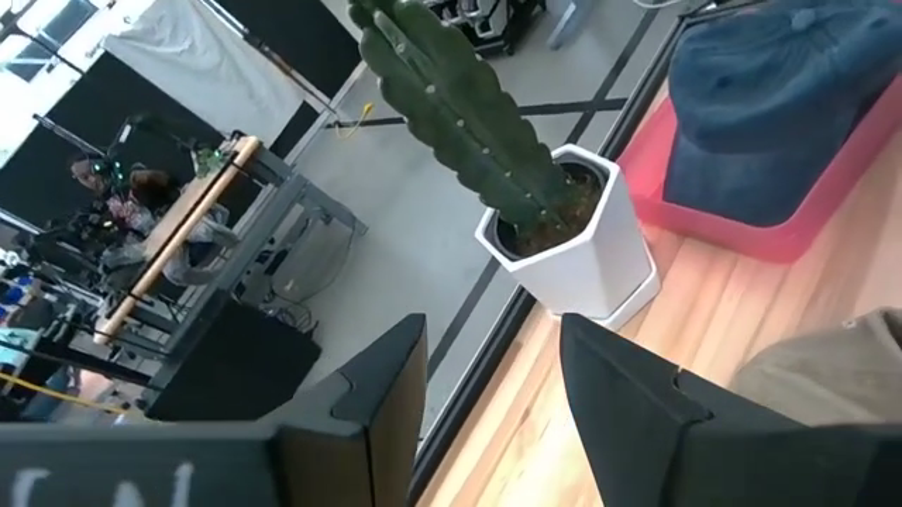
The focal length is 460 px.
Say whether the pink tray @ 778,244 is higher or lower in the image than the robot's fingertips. Higher
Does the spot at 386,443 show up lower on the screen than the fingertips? Yes
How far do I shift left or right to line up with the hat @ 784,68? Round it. Right by 0.27 metres
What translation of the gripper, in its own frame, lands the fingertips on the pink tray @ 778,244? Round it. Right by 0.25 metres, then down by 0.06 metres, then forward by 0.25 metres
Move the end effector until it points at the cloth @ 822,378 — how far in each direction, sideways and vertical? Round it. Right by 0.25 metres, then down by 0.13 metres
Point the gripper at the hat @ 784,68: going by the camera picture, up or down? Up
